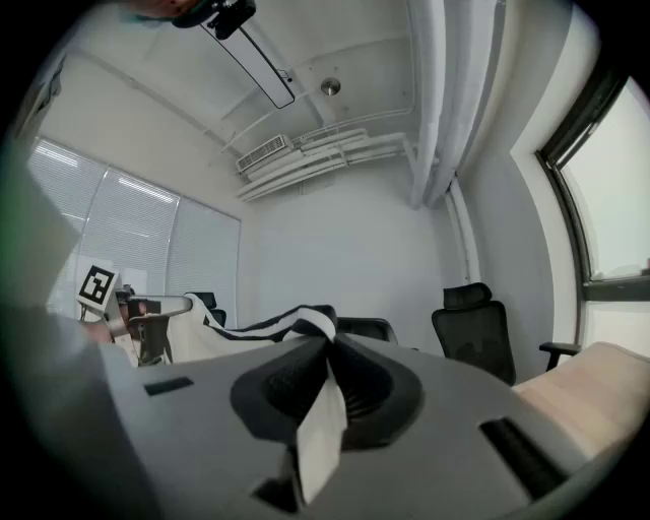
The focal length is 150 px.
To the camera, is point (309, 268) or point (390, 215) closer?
point (390, 215)

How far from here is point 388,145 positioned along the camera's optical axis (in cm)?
167.9

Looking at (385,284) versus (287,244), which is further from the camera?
(287,244)

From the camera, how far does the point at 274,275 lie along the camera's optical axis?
2404mm

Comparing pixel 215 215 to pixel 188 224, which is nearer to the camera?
pixel 188 224

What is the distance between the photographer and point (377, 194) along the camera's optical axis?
2016mm

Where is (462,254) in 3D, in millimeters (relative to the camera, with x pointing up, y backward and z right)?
(35, -1195, 1286)

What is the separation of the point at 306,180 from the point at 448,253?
2474mm

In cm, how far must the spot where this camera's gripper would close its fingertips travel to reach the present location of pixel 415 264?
189.4

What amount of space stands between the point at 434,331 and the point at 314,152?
273.2cm

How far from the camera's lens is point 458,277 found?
1.47 meters

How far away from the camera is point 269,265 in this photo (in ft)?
8.14

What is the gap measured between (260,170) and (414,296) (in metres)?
2.79

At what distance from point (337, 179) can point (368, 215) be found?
2.791ft

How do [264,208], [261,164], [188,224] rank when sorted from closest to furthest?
[188,224], [261,164], [264,208]

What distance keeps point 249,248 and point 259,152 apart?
5.367 feet

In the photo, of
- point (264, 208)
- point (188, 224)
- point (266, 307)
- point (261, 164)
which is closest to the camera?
point (188, 224)

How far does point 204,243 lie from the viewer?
192.1cm

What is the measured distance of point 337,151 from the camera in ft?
5.83

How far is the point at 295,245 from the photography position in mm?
2363

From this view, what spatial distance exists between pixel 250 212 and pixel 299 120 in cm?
187.3

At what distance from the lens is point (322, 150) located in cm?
182.4

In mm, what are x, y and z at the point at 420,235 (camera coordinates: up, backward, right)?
(283, -1714, 1140)

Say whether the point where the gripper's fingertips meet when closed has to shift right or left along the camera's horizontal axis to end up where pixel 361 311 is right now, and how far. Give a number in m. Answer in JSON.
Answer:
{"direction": "right", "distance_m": 0.410}

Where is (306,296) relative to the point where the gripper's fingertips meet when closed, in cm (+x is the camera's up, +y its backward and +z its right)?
(-49.0, -202.8, -31.1)

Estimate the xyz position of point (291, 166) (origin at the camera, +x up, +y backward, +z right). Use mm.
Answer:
(1331, -1989, -528)

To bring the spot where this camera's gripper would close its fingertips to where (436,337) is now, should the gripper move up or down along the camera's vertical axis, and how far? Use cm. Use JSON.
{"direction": "down", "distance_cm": 86.7}
